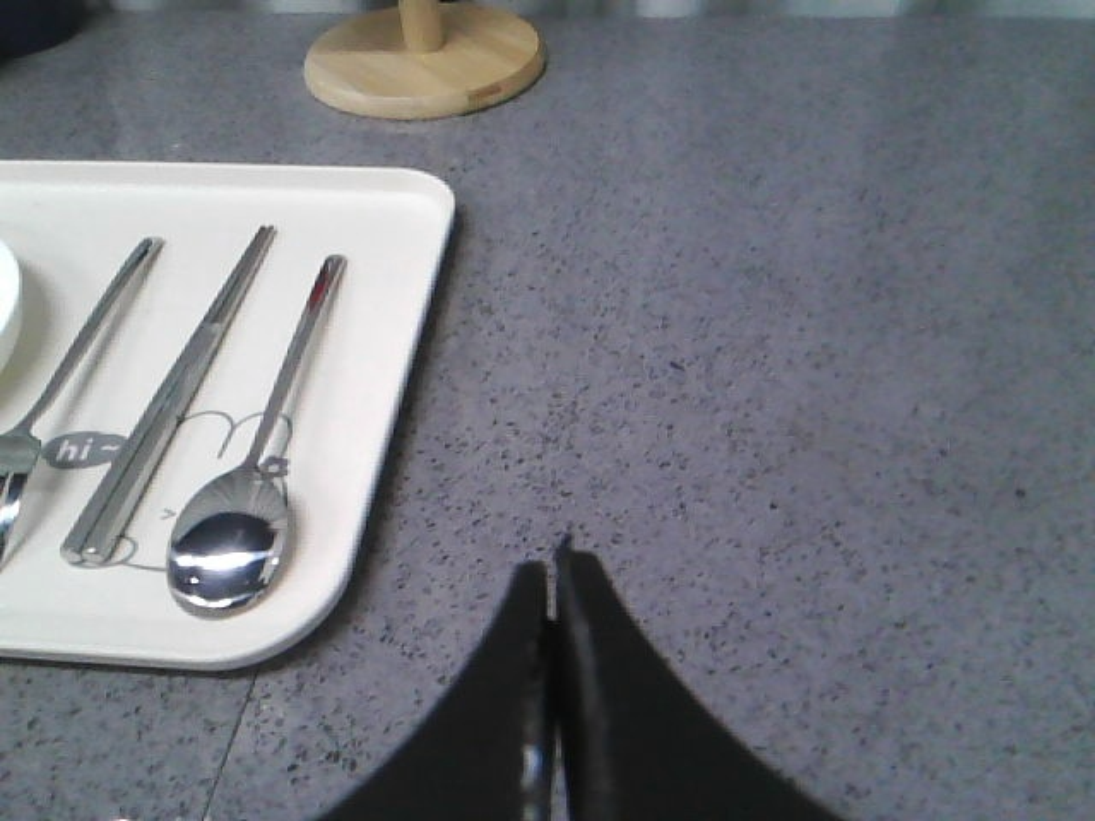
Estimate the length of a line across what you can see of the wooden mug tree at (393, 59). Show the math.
Real span ~ 14.6 cm
Endpoints: (307, 59), (543, 59)
Span in the image = 543 - 307 = 236 px
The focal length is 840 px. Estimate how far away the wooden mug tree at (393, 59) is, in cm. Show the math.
Depth = focal length * real span / span in the image = 840 * 14.6 / 236 = 52.0 cm
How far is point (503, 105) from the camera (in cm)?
50.0
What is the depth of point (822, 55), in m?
0.537
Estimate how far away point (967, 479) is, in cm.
29.0
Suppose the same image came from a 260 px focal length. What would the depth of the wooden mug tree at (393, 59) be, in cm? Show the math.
Depth = focal length * real span / span in the image = 260 * 14.6 / 236 = 16.1 cm
